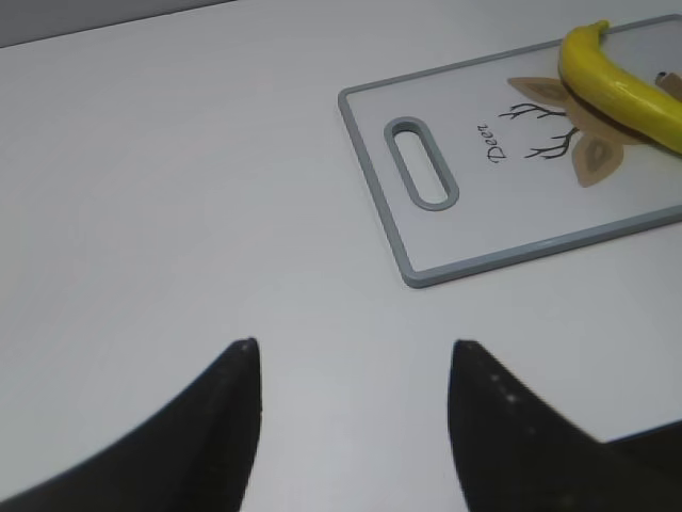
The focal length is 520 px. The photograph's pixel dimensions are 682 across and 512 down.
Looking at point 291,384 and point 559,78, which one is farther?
point 559,78

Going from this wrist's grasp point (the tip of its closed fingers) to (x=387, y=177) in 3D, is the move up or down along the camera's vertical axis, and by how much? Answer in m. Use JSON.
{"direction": "up", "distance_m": 0.085}

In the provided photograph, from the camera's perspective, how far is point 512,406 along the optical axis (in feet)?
0.286

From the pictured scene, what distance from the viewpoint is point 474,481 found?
3.94 inches

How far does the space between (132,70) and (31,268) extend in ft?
0.818

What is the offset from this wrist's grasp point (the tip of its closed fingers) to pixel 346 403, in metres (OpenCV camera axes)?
(0.000, 0.074, 0.219)

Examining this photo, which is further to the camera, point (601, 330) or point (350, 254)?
point (350, 254)

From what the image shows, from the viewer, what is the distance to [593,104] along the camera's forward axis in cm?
45.4

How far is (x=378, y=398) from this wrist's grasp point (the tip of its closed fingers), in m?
0.232

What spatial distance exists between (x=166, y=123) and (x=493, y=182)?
31.3 centimetres

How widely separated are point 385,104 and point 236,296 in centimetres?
23.2

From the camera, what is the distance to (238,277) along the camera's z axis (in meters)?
0.402

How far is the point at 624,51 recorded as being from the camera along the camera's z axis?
511 millimetres

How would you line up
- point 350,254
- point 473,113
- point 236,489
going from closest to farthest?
point 236,489 < point 350,254 < point 473,113

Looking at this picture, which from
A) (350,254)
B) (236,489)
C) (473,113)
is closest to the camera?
(236,489)

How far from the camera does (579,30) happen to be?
0.491m

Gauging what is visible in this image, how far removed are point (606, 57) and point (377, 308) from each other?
0.347 m

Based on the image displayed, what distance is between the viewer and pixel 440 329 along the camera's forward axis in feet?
1.197

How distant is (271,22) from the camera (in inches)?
23.46

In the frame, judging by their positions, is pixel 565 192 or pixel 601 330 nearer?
pixel 601 330

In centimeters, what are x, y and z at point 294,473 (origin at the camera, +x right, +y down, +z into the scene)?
(-3.0, 14.1, 31.7)

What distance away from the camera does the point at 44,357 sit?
0.375 metres

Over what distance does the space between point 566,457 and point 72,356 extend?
37.8 centimetres

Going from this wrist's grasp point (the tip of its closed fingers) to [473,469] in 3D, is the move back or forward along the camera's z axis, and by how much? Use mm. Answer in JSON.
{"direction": "back", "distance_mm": 20}

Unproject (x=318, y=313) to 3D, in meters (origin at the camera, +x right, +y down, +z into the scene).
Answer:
(-0.019, 0.054, 0.379)

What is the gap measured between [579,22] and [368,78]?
231 millimetres

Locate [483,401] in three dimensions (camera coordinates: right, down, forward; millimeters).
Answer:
(25, 29, 92)
